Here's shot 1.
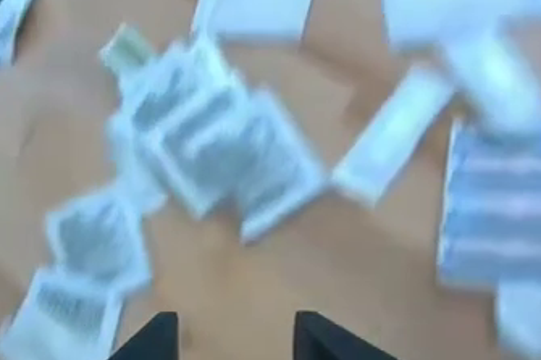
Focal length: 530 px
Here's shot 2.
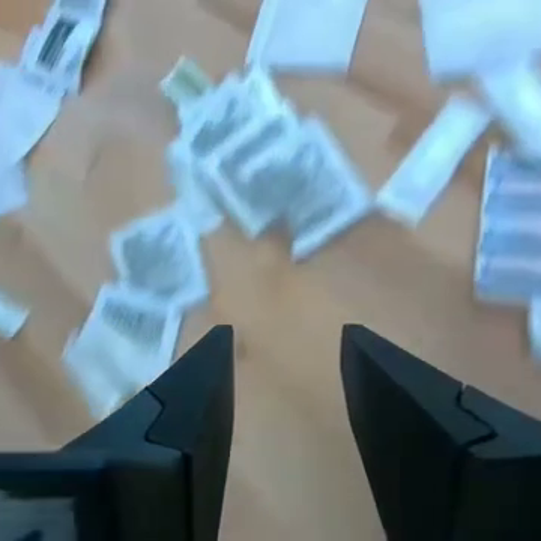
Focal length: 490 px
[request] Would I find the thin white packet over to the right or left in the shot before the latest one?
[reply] right
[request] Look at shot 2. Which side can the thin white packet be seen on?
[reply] right
